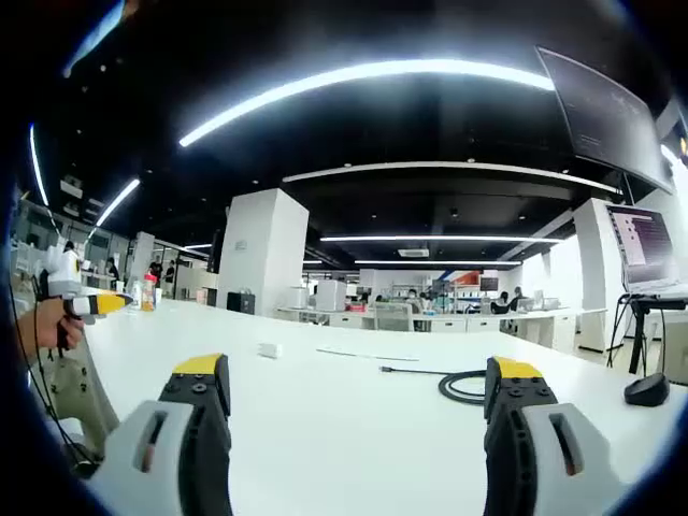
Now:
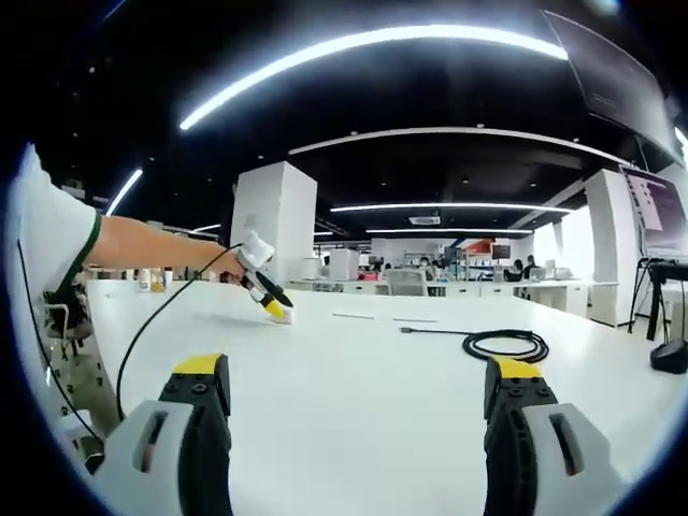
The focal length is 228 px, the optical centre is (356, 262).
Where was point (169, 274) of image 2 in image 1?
[158, 293]
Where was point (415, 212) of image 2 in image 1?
[404, 244]
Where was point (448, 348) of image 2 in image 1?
[427, 388]
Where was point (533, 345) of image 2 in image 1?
hidden
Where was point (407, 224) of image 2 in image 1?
[396, 256]
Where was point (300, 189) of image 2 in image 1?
[291, 217]
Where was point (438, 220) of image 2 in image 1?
[426, 253]
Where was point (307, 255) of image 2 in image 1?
[296, 283]
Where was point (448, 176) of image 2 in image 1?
[438, 210]
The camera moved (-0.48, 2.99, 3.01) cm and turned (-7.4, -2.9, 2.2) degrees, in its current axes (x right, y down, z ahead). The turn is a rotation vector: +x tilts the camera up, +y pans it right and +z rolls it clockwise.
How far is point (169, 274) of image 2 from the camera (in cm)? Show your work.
Match in image 1: (158, 293)
Lens distortion: too large to triangulate
Depth ≈ 127.7 cm
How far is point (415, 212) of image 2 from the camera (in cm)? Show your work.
Match in image 1: (404, 244)
Lens distortion: small
Without the rotation = (404, 244) rotated by (7.4, 2.9, -2.2) degrees = (416, 211)
Shift in x = 416 - 415 = 1 px, too small to triangulate
Depth ≈ 529.9 cm
